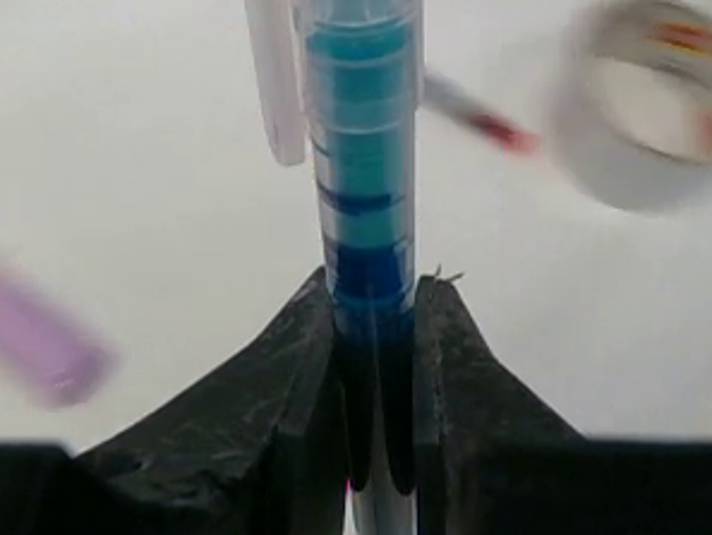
Query: At what distance from the camera does pixel column 226, row 248 appear in cm? Tell me briefly.
Result: About 36cm.
Query: At what distance from the camera does pixel column 372, row 205 appear in cm? Tell me briefly.
Result: About 10cm.
Query: At what distance from the camera does pixel column 420, row 293 appear in cm? Tell me briefly.
Result: About 13cm.
Query: At what distance from the camera does pixel column 37, row 85 appear in cm? Tell me briefly.
Result: About 37cm.
Query: At what distance from the camera does pixel column 305, row 526 appear in cm? Tell me briefly.
Result: About 10cm.
